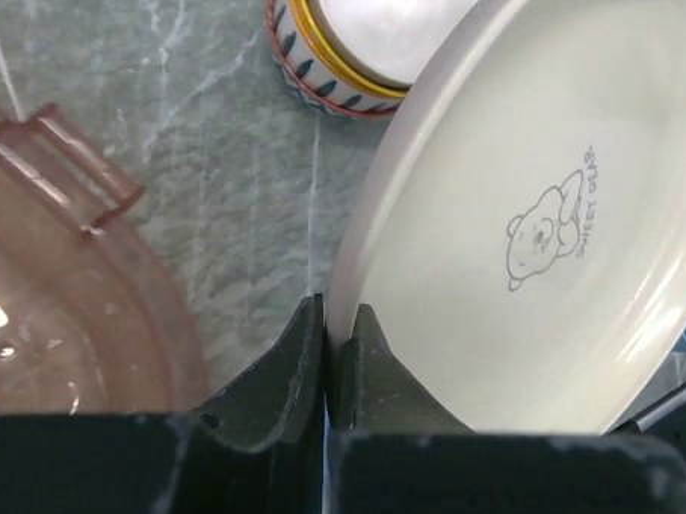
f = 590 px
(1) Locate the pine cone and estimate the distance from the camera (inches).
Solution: I don't see any pine cone in this image.
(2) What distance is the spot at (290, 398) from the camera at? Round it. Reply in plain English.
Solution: The camera is 3 in from the spot at (290, 398).
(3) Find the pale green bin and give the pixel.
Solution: This photo doesn't show any pale green bin.
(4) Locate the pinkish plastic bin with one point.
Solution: (23, 289)
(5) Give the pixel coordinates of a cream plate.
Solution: (580, 182)
